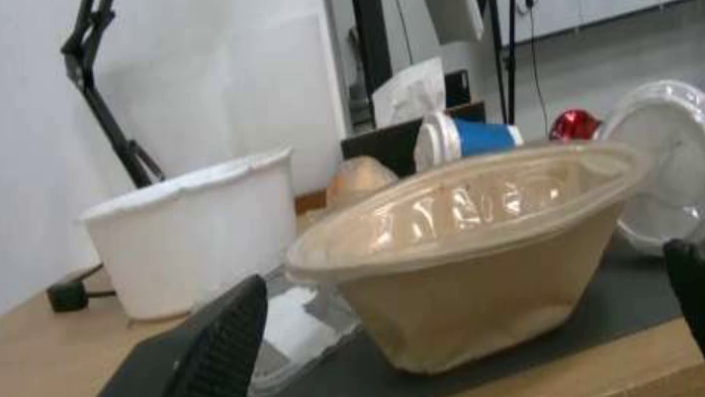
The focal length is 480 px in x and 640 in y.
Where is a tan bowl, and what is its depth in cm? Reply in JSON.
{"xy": [470, 257], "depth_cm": 20.3}
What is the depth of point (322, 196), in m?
0.791
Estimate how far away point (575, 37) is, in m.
3.003
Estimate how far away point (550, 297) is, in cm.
24.8
